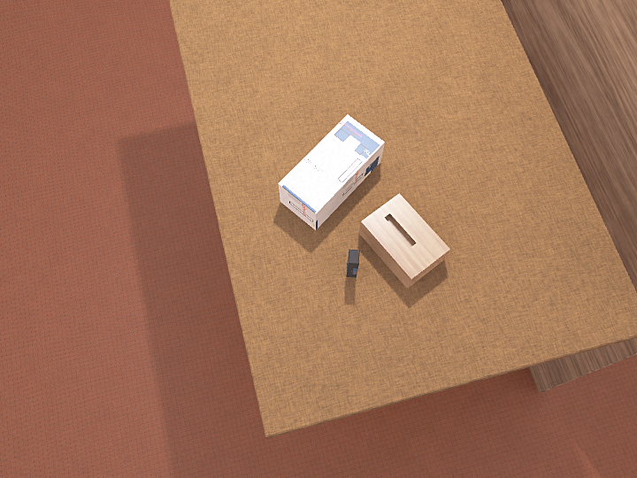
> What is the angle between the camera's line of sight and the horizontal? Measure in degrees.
69
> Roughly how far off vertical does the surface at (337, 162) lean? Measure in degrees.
90
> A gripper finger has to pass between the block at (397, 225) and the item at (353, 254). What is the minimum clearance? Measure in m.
0.037
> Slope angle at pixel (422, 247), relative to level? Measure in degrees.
0
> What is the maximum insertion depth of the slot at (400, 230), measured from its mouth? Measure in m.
0.012
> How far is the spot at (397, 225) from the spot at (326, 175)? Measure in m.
0.134
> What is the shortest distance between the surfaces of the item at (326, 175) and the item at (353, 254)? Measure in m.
0.075
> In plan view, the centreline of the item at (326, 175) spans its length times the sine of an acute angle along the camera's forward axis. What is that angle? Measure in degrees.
49
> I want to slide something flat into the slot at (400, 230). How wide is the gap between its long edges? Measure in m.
0.011
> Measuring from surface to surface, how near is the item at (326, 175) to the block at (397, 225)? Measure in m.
0.054
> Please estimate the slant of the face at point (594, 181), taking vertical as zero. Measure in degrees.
0
